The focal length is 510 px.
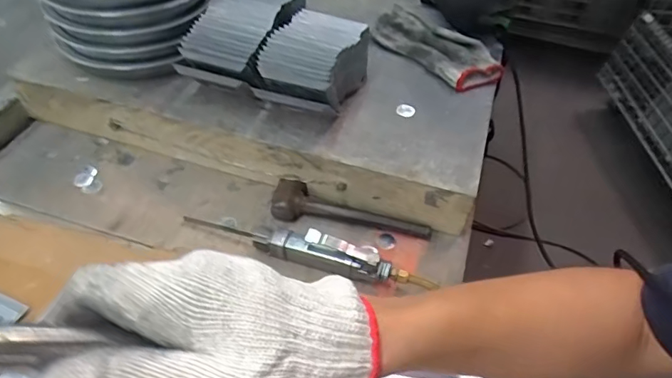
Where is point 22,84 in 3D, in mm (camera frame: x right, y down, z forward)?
(-405, -135, 660)

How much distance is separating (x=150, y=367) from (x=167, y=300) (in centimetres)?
2.7

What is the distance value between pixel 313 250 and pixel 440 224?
0.153 m

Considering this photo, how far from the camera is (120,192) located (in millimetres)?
625

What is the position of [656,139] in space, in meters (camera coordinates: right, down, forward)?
(0.905, -0.139, 1.432)

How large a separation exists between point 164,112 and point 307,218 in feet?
0.722

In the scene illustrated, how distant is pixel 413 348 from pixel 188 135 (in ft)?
1.504

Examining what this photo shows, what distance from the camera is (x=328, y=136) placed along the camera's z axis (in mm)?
602

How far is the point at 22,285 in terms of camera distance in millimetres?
532

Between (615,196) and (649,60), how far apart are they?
0.417 m

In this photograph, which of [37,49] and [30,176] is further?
[37,49]

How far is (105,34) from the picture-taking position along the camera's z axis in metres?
0.622

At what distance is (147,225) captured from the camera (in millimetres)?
589

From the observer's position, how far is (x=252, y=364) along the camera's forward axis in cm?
20.7

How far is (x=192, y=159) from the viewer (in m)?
0.662

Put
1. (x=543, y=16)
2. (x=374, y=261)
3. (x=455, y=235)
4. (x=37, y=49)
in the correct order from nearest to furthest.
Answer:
(x=374, y=261)
(x=455, y=235)
(x=37, y=49)
(x=543, y=16)

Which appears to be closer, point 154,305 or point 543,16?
point 154,305

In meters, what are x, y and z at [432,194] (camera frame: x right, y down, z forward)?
(0.107, 0.006, 0.559)

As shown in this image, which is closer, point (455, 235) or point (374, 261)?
point (374, 261)

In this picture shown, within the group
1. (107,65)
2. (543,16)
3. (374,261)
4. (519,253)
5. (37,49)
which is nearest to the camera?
(374,261)

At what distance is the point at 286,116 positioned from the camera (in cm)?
61.9

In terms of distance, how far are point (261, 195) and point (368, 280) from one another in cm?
18.8

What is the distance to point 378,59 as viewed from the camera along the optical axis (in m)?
0.721
